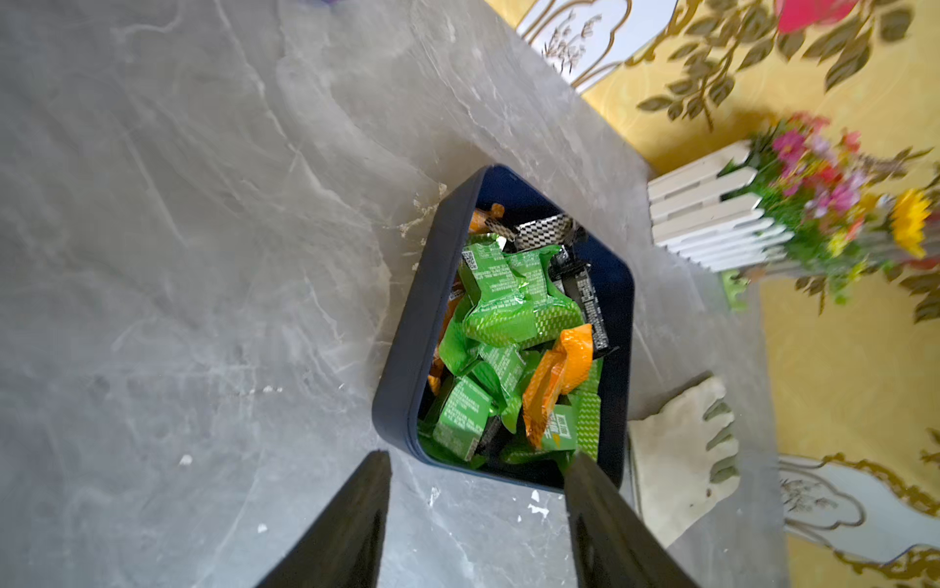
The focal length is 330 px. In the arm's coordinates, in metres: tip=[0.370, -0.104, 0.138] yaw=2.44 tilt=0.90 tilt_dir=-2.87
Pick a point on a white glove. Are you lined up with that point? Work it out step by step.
White glove: pixel (682, 458)
Going straight down, the gripper lands at: (472, 470)
Error right in the image ≈ 0.387 m
Error up in the image ≈ -0.071 m, after correcting for the viewing angle (in raw pixels, the point is above the landing spot)
Image right, in the arm's axes = (cos(yaw), sin(yaw)) = (cos(2.44), sin(2.44)) = (-0.764, 0.645)
Image up, in the arm's axes = (-sin(yaw), cos(yaw)) = (-0.645, -0.764)
Move = error right · image right + error up · image up = 0.387 · (-0.764, 0.645) + (-0.071) · (-0.645, -0.764) = (-0.250, 0.304) m
New position = tip + move = (0.370, -0.104) + (-0.250, 0.304) = (0.120, 0.200) m
Distance to move = √((-0.250)² + 0.304²) = 0.394 m
Lined up (within 0.02 m)? 0.394 ≥ 0.02, so no
